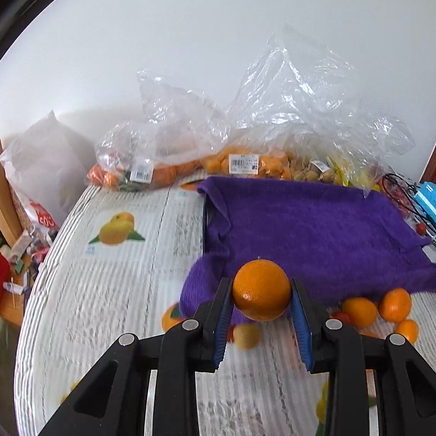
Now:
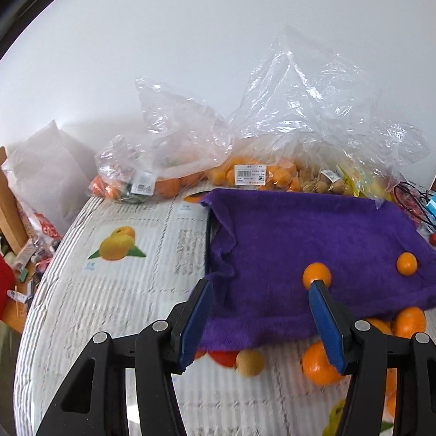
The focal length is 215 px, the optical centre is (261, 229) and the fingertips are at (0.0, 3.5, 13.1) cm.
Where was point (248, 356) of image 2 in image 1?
[244, 330]
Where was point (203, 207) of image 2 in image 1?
[199, 194]
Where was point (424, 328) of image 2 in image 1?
[410, 309]
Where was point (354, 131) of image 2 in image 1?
[342, 124]
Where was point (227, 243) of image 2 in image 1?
[222, 227]
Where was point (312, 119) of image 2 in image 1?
[304, 112]
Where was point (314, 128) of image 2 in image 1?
[306, 121]
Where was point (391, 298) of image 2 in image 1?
[378, 279]
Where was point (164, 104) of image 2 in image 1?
[164, 95]
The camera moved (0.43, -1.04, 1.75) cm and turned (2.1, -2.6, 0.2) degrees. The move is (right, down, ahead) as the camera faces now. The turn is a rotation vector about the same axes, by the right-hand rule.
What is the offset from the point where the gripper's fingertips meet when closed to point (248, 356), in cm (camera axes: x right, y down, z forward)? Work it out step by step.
Match in image 1: (244, 330)
Lens distortion: too large to triangulate
Depth by eye ≈ 15.6 cm
Right of the camera ≈ -1.1 cm
Down from the camera ≈ 10.5 cm
From the fingertips = (right, down, depth) - fingertips = (-1.1, 10.5, 15.6) - (0.0, 3.5, 13.1) = (-1.1, 7.0, 2.5) cm
Would the fingertips close on that exact spot? no
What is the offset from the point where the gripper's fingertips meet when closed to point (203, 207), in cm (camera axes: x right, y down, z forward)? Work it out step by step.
Match in image 1: (199, 194)
Lens distortion: small
Corrected for the turn = (199, 194) rotated by (-2.1, 2.6, -0.2) degrees = (210, 203)
Parallax in x = 210 - 203 = 7 px, too small to triangulate
Depth by eye ≈ 32.6 cm
Right of the camera ≈ -9.0 cm
Down from the camera ≈ -3.3 cm
From the fingertips = (right, down, depth) - fingertips = (-9.0, -3.3, 32.6) - (0.0, 3.5, 13.1) = (-9.0, -6.8, 19.5) cm
Would the fingertips close on that exact spot? no
